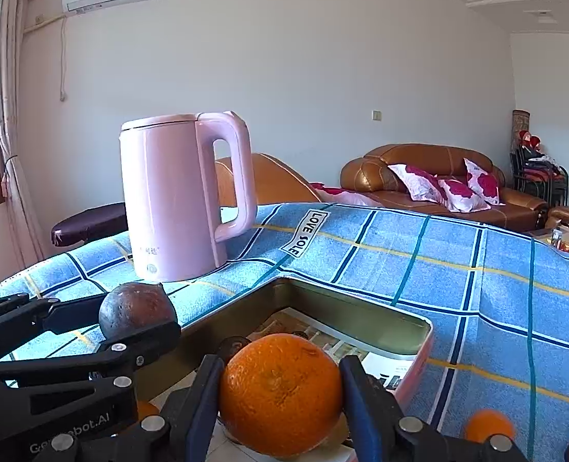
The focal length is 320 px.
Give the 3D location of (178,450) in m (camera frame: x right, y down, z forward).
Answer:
(-0.026, 0.051, 0.058)

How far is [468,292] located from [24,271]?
60.9 centimetres

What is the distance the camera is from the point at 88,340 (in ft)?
0.81

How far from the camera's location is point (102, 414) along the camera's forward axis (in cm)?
7.9

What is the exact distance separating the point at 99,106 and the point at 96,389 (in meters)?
2.35

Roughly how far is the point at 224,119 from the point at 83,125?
2.08m

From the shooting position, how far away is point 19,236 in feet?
4.86

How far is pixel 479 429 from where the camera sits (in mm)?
130

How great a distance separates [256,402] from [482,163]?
3.53m

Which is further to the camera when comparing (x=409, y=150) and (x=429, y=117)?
(x=429, y=117)

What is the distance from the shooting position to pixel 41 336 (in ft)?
0.82

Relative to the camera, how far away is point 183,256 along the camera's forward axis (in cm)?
39.2

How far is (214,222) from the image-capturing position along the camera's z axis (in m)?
0.41

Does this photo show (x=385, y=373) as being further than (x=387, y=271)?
No

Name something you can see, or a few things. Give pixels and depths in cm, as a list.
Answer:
- small orange fruit [489,426]: 12.8 cm

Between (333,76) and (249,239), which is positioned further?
(333,76)

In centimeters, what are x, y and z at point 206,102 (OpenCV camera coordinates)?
(-55.0, -95.2, 212.4)

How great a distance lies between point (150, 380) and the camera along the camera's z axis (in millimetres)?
191
